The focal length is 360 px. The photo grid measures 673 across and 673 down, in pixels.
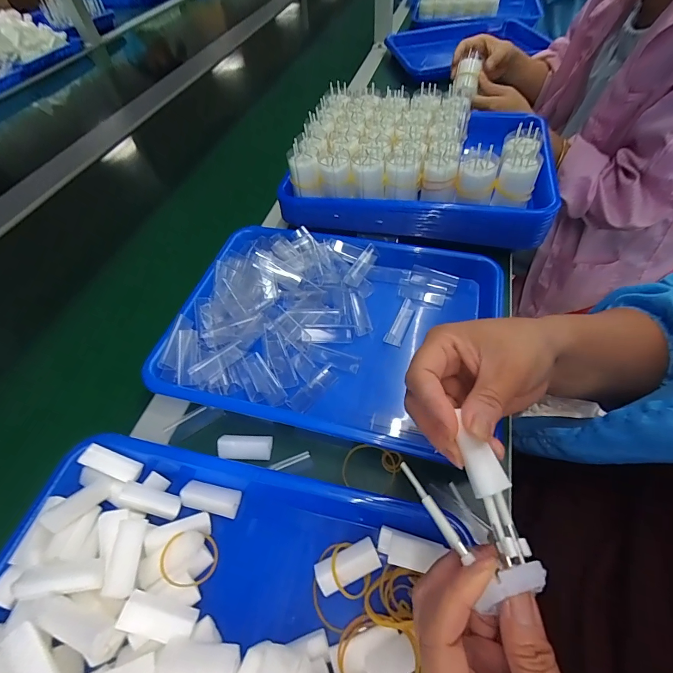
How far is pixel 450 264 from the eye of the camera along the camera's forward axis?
0.431 metres

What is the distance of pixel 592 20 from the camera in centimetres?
59.9

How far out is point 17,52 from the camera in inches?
37.58

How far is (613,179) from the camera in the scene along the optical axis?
1.866ft

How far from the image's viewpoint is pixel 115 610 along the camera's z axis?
0.238 metres

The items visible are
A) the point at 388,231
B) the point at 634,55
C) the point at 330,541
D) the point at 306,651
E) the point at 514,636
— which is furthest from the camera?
the point at 634,55

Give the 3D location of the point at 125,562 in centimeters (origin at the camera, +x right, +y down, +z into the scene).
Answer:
(-14.2, 15.2, 24.6)

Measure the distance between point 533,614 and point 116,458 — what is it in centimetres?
30.8

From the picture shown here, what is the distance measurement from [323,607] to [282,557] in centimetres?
4.6

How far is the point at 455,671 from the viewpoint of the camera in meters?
0.151

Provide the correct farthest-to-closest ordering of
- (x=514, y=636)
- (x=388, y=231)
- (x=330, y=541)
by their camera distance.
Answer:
(x=388, y=231) → (x=330, y=541) → (x=514, y=636)

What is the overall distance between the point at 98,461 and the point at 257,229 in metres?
0.310

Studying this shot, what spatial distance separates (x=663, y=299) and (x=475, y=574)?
270mm

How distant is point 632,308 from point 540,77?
648 millimetres

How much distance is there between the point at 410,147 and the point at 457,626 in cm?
44.7

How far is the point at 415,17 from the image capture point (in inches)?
37.63

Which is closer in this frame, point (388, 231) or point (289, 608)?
point (289, 608)

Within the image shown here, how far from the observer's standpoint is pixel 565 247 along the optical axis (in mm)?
700

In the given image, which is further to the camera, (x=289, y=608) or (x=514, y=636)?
(x=289, y=608)

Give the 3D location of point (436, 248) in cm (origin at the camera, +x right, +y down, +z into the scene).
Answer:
(11.8, -10.3, 43.0)

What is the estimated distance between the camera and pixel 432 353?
0.727ft

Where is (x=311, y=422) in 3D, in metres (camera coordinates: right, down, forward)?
(-0.021, 0.074, 0.313)

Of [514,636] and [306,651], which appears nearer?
[514,636]
